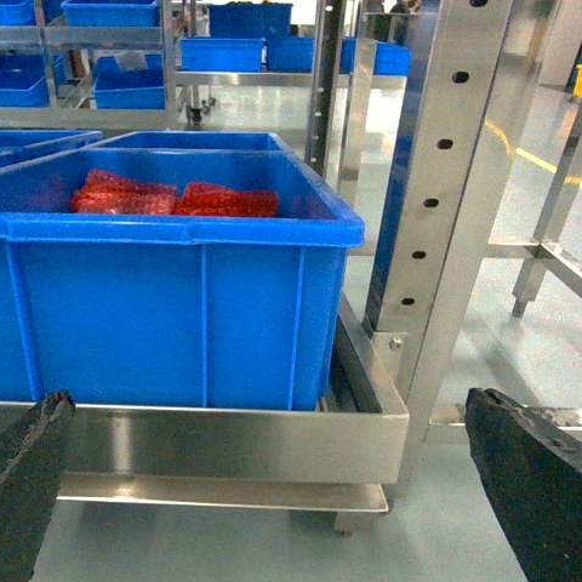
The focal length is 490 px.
The side-to-side move that centers the gripper on the large blue bin near (x=33, y=297) is 14.8 centimetres to the left.
The approach depth from the fingertips to the large blue bin near (x=33, y=297) is about 22.3 centimetres.
